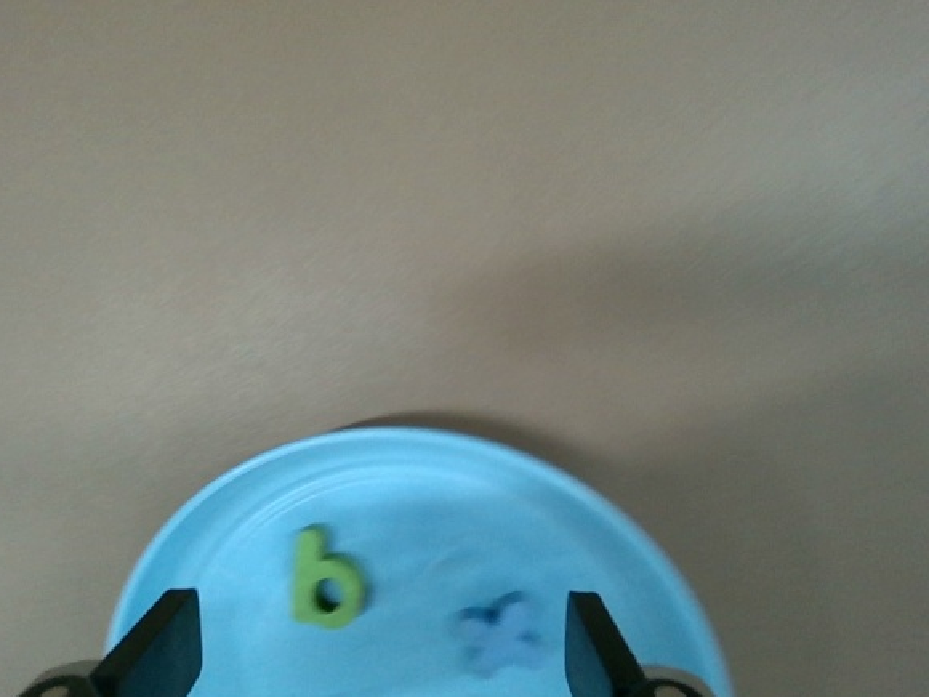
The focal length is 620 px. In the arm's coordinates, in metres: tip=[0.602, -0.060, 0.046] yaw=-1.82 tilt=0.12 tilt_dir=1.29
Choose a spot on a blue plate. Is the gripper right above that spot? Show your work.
Blue plate: pixel (417, 497)
Spot straight below the gripper: (407, 564)
Error right in the picture ≈ 0.004 m
Error up in the picture ≈ 0.024 m
Picture right, in the arm's axes = (cos(yaw), sin(yaw)) = (cos(-1.82), sin(-1.82)) = (-0.247, -0.969)
Picture up, in the arm's axes = (-sin(yaw), cos(yaw)) = (0.969, -0.247)
Move = error right · picture right + error up · picture up = 0.004 · (-0.247, -0.969) + 0.024 · (0.969, -0.247) = (0.022, -0.010) m
Target = tip + move = (0.602, -0.060) + (0.022, -0.010) = (0.624, -0.070) m
Distance to move = √(0.022² + (-0.010)²) = 0.024 m
Lined up (within 0.02 m)? 0.024 ≥ 0.02, so no
